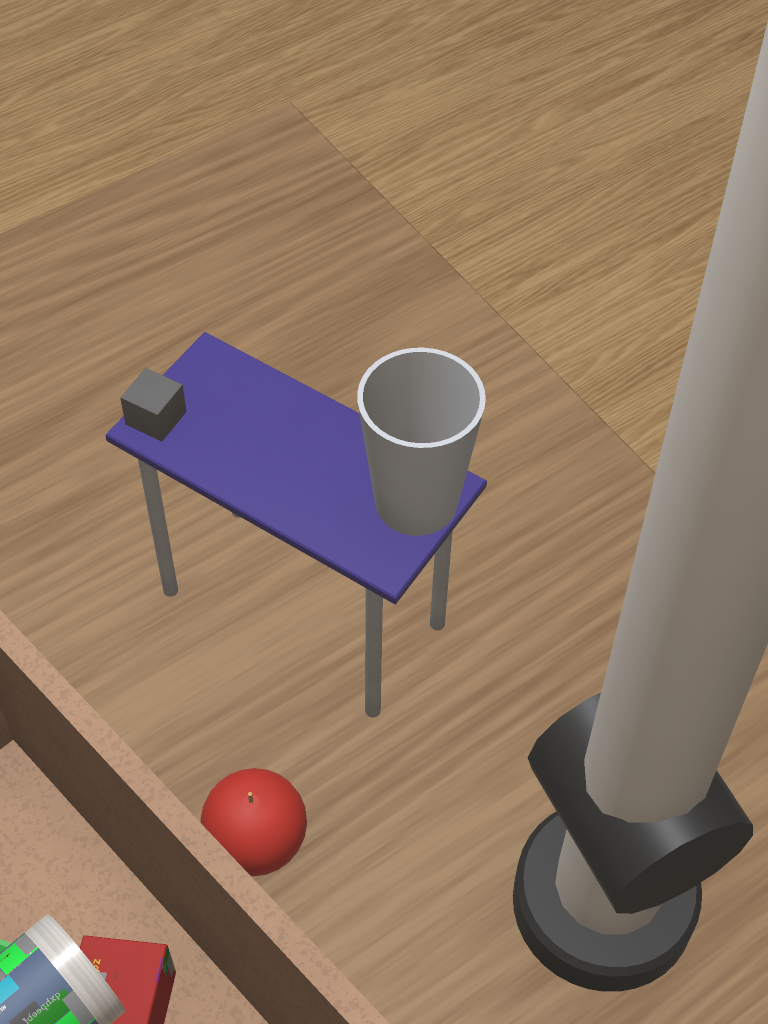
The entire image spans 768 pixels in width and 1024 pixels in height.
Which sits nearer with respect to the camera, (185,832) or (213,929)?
(185,832)

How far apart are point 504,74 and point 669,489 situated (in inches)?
85.61

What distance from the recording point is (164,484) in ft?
3.765

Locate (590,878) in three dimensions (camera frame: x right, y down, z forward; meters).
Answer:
(0.113, 0.200, 0.876)

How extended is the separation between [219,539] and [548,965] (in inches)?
14.62

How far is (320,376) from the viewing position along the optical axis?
1.206 meters

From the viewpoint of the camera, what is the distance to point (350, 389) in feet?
3.934

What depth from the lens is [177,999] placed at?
934mm

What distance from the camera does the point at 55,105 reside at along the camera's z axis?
259.5 cm

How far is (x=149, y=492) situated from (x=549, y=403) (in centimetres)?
34.2

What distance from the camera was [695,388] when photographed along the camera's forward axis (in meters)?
0.549

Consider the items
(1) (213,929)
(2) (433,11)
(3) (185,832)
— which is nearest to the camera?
(3) (185,832)

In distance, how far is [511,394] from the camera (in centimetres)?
119.8

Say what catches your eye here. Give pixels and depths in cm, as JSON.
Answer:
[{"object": "cup", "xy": [419, 413], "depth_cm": 90.6}]

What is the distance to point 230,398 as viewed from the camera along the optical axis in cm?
97.5

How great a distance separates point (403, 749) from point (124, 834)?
197mm

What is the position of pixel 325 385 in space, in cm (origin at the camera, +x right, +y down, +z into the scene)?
(-4.4, -9.5, 120.1)
